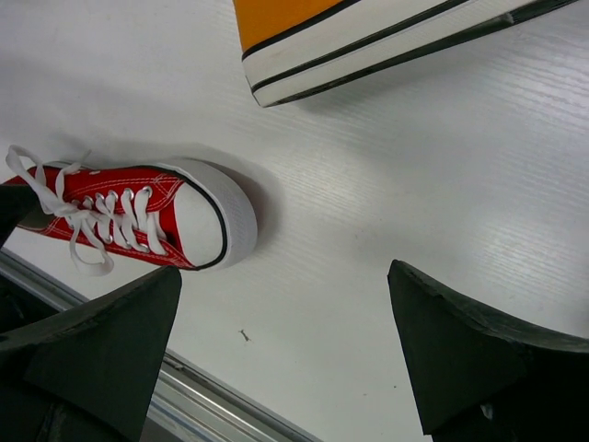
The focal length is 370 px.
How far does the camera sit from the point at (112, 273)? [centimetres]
38.4 centimetres
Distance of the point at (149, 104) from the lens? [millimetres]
289 millimetres
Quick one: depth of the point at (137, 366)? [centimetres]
10.9 centimetres
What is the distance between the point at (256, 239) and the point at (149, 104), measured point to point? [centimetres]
13.9 centimetres
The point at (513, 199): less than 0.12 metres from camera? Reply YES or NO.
NO
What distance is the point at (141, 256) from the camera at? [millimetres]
290 millimetres
